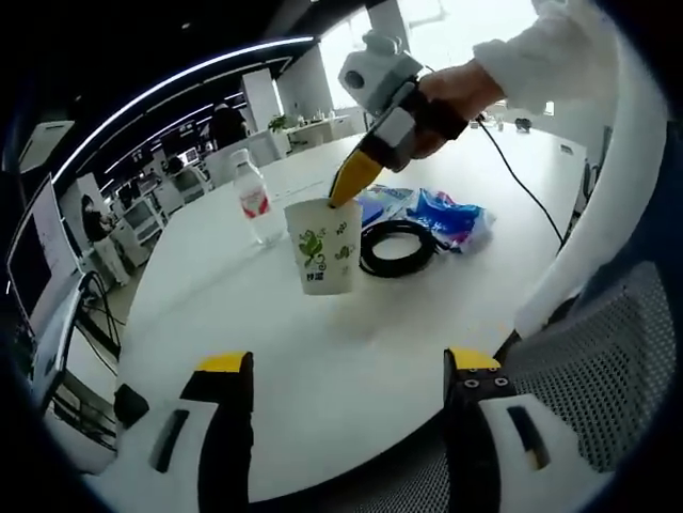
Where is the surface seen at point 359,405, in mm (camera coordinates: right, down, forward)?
(9, 129, 161)

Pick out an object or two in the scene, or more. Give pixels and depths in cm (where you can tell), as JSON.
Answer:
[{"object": "white table", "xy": [267, 352], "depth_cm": 21.9}, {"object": "blue packet", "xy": [448, 219], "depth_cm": 31.4}, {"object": "black cable coil", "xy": [397, 246]}, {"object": "water bottle", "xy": [253, 200]}, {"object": "white paper cup", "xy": [323, 249], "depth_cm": 18.5}]

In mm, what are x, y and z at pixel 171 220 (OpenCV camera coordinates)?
(-809, -153, 784)

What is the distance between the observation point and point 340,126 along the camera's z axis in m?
3.236

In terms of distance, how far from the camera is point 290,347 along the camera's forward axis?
220 mm

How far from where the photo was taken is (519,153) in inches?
23.33

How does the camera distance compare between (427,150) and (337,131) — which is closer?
(427,150)

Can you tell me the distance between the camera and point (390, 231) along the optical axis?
0.335 meters

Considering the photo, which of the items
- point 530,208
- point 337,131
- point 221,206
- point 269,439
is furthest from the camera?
point 337,131

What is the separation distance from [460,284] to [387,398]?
15.1 centimetres

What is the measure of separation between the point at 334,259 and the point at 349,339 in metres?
0.088

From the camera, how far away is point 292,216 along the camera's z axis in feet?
0.597

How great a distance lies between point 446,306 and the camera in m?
0.221

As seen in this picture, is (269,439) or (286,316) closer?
(269,439)

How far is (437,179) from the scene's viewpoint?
1.585 ft

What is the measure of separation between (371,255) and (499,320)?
179mm

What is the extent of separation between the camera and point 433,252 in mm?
274

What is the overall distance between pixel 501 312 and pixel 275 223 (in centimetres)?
36.5
